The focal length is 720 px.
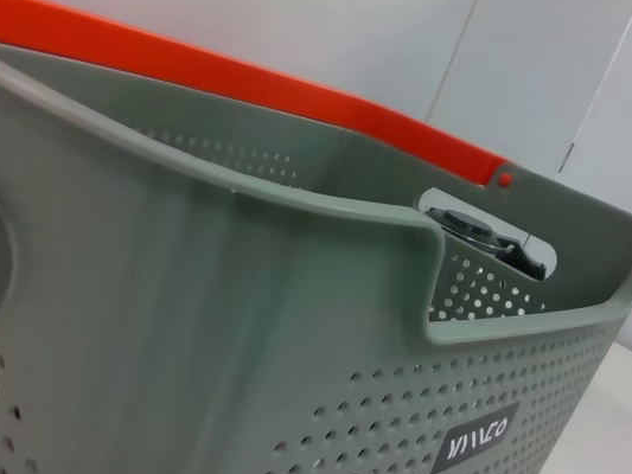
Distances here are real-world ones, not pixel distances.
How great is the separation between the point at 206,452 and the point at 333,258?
58 millimetres

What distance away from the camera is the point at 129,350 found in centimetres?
16.8

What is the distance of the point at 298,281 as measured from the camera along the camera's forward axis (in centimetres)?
16.7

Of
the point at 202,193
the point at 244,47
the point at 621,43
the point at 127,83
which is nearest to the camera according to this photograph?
the point at 202,193

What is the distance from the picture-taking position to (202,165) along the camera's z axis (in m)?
0.150

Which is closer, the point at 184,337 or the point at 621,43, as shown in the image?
the point at 184,337

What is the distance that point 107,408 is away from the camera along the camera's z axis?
17.4cm

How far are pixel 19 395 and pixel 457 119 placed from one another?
1.899 feet

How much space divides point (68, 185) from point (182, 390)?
0.176ft

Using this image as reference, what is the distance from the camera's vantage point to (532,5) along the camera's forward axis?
70.9 cm

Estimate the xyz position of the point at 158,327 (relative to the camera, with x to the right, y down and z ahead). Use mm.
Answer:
(-36, 21, 164)

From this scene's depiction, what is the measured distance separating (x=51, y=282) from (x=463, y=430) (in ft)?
0.543

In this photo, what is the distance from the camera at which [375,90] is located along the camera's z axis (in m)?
0.591

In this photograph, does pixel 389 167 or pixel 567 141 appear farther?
pixel 567 141

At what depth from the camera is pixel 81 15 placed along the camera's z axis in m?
0.362

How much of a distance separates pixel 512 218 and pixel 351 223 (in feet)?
1.064

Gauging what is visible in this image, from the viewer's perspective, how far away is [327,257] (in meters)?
0.168

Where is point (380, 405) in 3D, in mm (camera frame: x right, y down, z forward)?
(20, 52, 222)

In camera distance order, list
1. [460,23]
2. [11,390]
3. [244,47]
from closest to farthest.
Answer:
[11,390]
[244,47]
[460,23]

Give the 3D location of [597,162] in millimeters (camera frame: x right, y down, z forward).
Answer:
(364, -96, 938)

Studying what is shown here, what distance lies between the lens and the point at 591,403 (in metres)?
0.670

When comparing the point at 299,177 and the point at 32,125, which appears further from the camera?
the point at 299,177

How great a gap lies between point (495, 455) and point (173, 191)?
0.222 m
